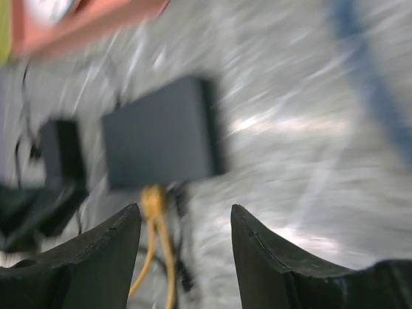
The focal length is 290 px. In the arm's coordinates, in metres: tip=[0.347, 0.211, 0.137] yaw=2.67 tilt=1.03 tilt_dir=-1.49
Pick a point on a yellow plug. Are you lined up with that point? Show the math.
Yellow plug: pixel (150, 199)
Spot straight below the gripper: (287, 191)
Gap right in the picture: about -0.150 m
Gap up in the picture: about -0.019 m
Picture right, in the arm's axes = (cos(yaw), sin(yaw)) = (cos(2.67), sin(2.67)) = (-0.891, 0.454)
Picture up, in the arm's axes = (-sin(yaw), cos(yaw)) = (-0.454, -0.891)
Move = gap right * picture right + gap up * picture up = -0.150 * (-0.891, 0.454) + (-0.019) * (-0.454, -0.891) = (0.142, -0.051) m
New position = tip + move = (0.347, 0.211) + (0.142, -0.051) = (0.489, 0.160) m
Distance to move = sqrt(0.142^2 + (-0.051)^2) = 0.151 m
Lined up (within 0.02 m)? 0.151 >= 0.02, so no
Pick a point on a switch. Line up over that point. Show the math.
Switch: pixel (159, 140)
Spot straight below the gripper: (287, 191)
Gap right in the picture: about -0.123 m
Gap up in the picture: about 0.045 m
Picture right, in the arm's axes = (cos(yaw), sin(yaw)) = (cos(2.67), sin(2.67)) = (-0.891, 0.454)
Picture up, in the arm's axes = (-sin(yaw), cos(yaw)) = (-0.454, -0.891)
Move = gap right * picture right + gap up * picture up = -0.123 * (-0.891, 0.454) + 0.045 * (-0.454, -0.891) = (0.089, -0.096) m
New position = tip + move = (0.347, 0.211) + (0.089, -0.096) = (0.436, 0.115) m
Distance to move = sqrt(0.089^2 + (-0.096)^2) = 0.131 m
Lined up to begin with (within 0.02 m)? 0.131 >= 0.02, so no
